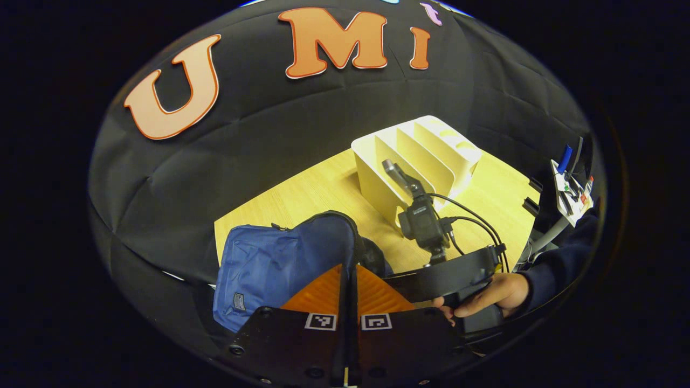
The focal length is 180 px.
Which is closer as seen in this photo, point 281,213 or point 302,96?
point 302,96

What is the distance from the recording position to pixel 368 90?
52.5cm

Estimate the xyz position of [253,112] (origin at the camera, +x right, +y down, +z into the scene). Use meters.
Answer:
(-0.257, -0.276, 0.387)

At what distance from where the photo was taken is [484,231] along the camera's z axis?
1.309ft

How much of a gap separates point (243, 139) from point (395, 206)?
483mm

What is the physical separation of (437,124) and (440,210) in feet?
1.123

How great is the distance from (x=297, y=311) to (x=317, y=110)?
590 millimetres

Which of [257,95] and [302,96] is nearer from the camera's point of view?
[257,95]

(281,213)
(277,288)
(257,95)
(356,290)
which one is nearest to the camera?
(356,290)

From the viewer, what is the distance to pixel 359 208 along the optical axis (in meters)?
0.535

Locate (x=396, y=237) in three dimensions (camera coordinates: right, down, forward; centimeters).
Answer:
(14.6, 12.7, 45.0)

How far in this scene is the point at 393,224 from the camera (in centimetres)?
46.6

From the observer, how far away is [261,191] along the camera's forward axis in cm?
62.7

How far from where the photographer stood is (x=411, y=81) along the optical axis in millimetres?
537

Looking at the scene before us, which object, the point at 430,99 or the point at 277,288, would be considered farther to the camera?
the point at 430,99

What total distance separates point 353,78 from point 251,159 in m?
0.472

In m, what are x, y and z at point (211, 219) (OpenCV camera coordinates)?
(-0.537, 0.102, 0.543)

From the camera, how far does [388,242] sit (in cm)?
44.4

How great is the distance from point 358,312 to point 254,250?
13.24 inches

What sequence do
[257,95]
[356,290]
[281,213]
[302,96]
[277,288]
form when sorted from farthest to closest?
[281,213] > [302,96] > [257,95] > [277,288] > [356,290]

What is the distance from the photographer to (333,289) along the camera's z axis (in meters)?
0.100

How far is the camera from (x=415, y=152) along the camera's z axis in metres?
0.452

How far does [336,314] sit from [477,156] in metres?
0.544
